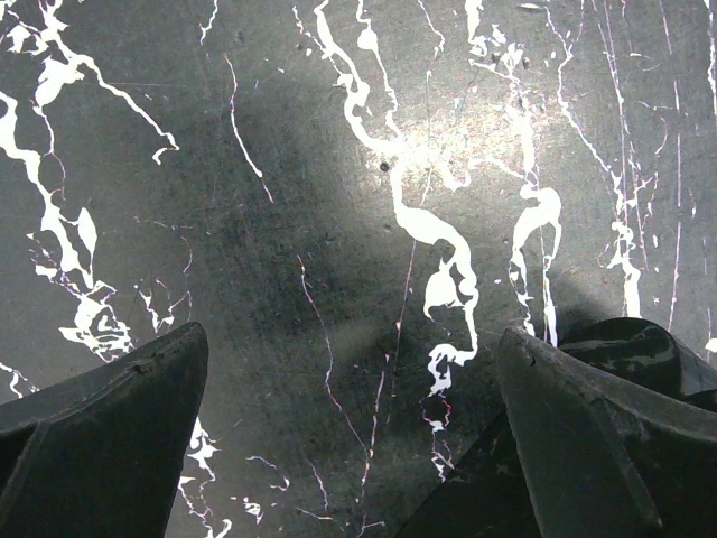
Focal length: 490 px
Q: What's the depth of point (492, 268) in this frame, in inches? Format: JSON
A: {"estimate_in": 7.7}
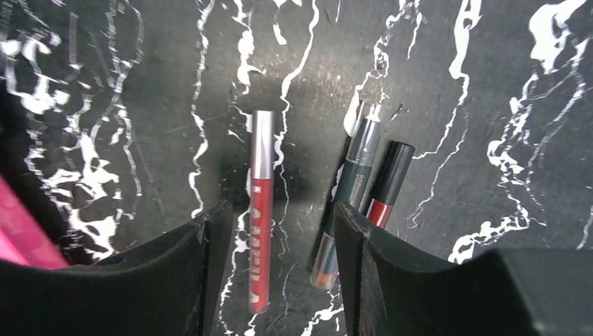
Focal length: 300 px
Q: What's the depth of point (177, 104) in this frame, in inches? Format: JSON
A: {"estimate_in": 7.0}
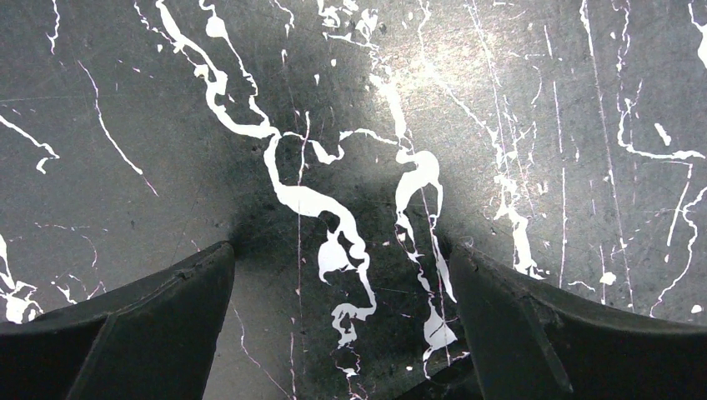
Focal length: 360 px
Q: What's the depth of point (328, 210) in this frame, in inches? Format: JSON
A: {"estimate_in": 5.8}
